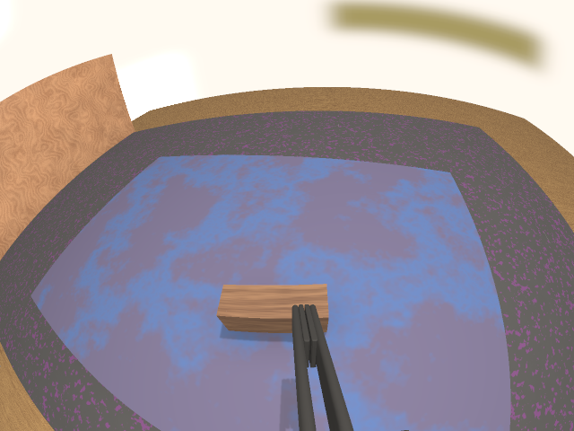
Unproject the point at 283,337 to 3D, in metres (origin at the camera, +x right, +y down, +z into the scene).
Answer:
(-0.003, 0.104, 0.182)

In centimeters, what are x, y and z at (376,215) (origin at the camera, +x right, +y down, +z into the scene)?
(11.4, 0.1, 28.4)

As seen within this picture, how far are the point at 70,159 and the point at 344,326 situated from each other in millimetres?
903

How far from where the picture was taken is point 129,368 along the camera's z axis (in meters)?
0.155

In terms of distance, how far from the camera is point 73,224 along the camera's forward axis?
0.348m

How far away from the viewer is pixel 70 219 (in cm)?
36.6

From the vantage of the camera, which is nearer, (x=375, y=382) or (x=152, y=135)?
(x=375, y=382)

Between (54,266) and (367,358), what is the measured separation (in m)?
0.489

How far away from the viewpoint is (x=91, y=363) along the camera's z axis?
151 millimetres

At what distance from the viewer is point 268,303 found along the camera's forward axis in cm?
17.4

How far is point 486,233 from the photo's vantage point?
235 millimetres

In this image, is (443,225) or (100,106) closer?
(443,225)

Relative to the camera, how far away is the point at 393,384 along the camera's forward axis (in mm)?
137

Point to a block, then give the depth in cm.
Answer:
(269, 306), 17.2 cm

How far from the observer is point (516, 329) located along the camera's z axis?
0.135 metres

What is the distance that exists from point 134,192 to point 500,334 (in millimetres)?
597

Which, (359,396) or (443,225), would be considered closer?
(359,396)

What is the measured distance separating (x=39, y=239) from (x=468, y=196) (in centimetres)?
87.9
